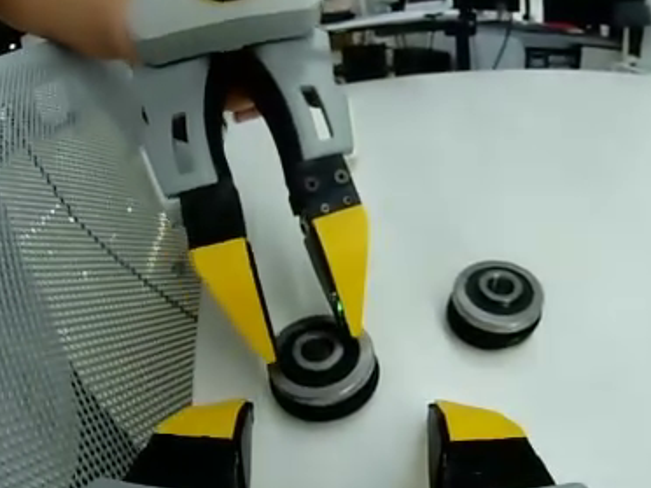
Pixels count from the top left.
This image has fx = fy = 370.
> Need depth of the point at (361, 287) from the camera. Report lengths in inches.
5.3
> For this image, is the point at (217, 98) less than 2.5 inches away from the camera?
No.
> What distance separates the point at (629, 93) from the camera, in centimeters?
47.1
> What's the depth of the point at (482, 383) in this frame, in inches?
5.2
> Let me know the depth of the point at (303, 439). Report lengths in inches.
4.9
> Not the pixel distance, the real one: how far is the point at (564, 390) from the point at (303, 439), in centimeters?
10.4
